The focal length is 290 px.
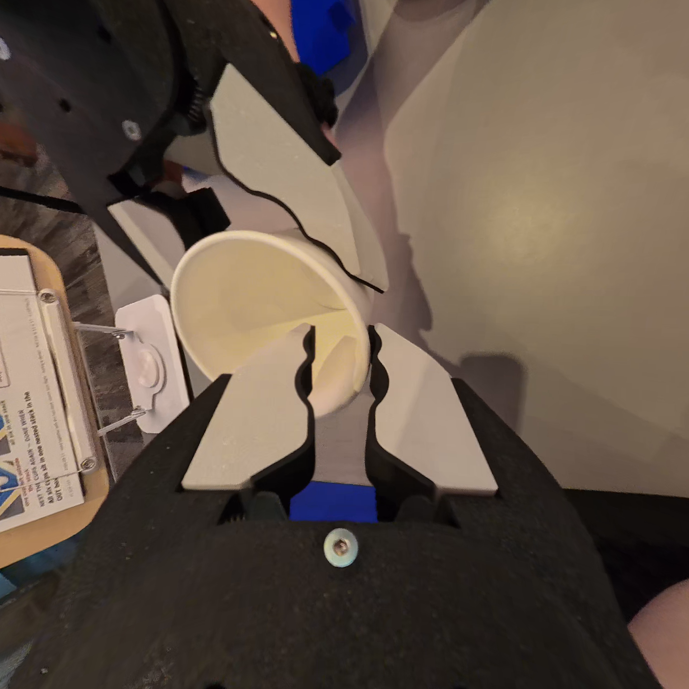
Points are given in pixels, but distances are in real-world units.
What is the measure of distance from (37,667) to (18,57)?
15.8 centimetres

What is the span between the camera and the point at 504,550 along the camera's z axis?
0.174 feet

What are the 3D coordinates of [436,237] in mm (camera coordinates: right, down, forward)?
(80, -94, 254)

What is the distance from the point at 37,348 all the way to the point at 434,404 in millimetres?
430

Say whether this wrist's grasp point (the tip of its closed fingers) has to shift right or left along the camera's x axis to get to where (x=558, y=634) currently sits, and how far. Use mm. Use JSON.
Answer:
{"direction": "right", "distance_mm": 31}

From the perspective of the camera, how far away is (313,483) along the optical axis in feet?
1.13

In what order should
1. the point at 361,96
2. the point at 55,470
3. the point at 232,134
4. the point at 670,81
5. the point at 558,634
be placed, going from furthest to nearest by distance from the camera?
the point at 55,470
the point at 361,96
the point at 670,81
the point at 232,134
the point at 558,634

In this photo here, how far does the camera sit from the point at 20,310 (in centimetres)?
31.1

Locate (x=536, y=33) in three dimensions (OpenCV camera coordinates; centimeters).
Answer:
(13.6, -21.9, 20.4)

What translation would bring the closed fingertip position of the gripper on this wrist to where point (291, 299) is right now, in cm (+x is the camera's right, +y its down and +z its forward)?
(-2.7, -1.6, 0.9)

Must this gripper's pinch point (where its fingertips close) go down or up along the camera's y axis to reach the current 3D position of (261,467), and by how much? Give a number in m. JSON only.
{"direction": "down", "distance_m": 0.036}

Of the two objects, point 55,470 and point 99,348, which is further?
point 99,348

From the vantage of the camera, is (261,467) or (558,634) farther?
(261,467)

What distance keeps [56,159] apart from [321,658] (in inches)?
6.88

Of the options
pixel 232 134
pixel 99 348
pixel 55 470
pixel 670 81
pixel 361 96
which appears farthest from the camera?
pixel 99 348

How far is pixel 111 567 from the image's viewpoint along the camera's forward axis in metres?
0.05

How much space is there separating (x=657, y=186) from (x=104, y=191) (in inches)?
12.24

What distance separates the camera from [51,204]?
861mm

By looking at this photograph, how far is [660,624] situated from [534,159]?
0.34 meters

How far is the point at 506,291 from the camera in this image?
23.4 cm

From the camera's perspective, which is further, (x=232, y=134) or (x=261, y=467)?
(x=232, y=134)

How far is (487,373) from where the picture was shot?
0.815ft

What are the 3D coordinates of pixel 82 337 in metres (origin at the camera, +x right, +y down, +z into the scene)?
(-2.011, -0.057, 2.221)

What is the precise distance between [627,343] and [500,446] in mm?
208

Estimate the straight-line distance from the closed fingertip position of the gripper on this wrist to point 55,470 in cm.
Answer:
38.6

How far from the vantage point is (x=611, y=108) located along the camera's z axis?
19.1 cm

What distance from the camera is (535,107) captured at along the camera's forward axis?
21.0 centimetres
